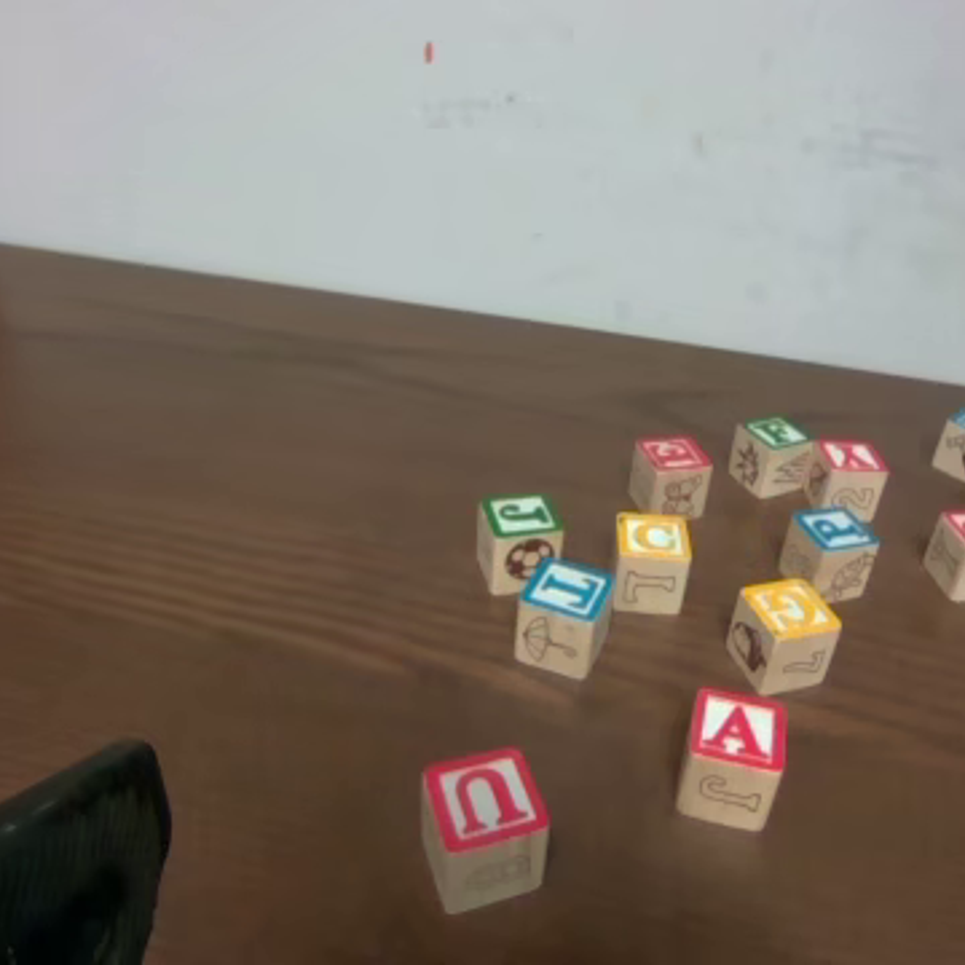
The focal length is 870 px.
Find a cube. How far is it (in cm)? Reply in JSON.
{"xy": [735, 757], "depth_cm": 27.3}
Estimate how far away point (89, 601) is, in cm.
34.2
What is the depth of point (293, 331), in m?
0.57
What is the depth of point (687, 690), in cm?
33.5
